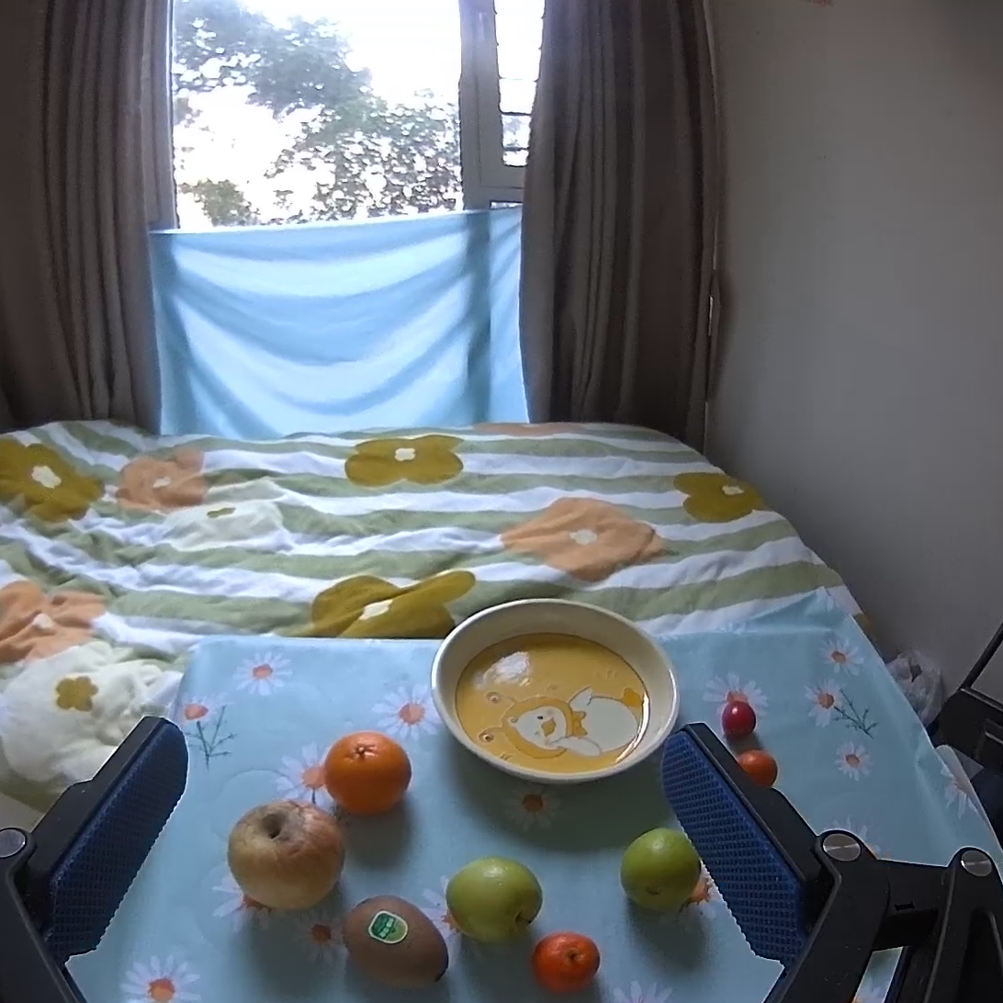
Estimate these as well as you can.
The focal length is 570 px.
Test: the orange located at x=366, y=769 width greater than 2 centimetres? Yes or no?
Yes.
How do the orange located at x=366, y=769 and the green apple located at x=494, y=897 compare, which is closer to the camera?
green apple
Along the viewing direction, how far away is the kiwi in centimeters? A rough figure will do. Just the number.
26
